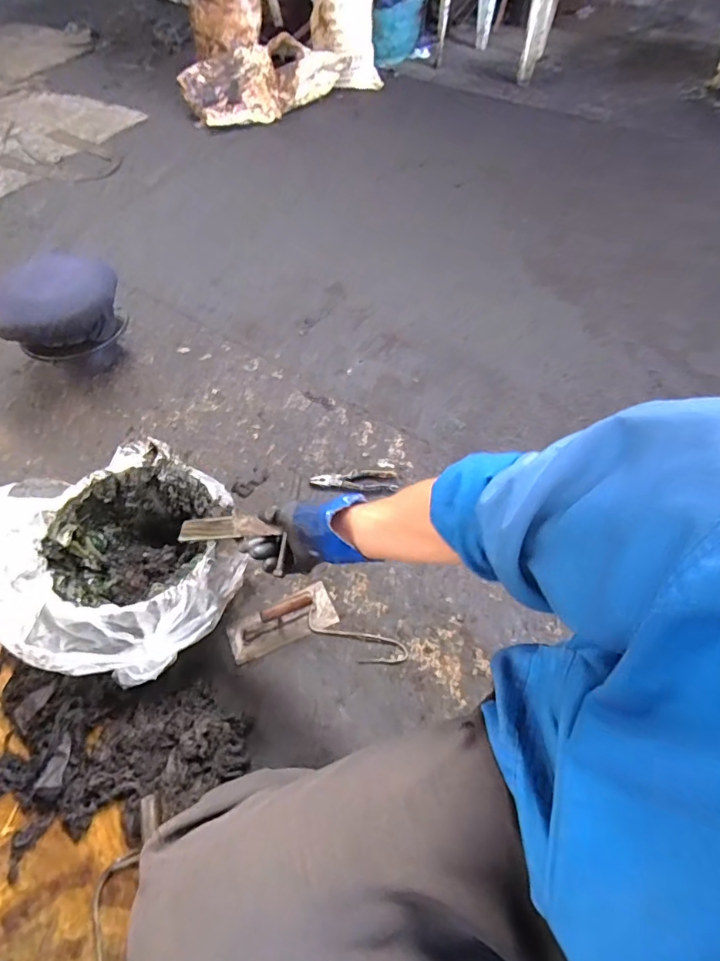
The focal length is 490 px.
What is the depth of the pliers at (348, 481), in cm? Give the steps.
Edges: (309, 485), (399, 480)
Physical size parallel to the image plane ≈ 20.0 cm
Size in the image = √((399 − 309)² + (485 − 480)²) = 90 px
Depth = focal length × physical size ÷ size in the image = 490 × 20.0 ÷ 90 = 108.9 cm
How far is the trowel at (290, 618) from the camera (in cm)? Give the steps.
Edges: (229, 644), (331, 599)
Physical size parallel to the image plane ≈ 20.0 cm
Size in the image = √((331 − 229)² + (644 − 599)²) = 111 px
Depth = focal length × physical size ÷ size in the image = 490 × 20.0 ÷ 111 = 88.3 cm
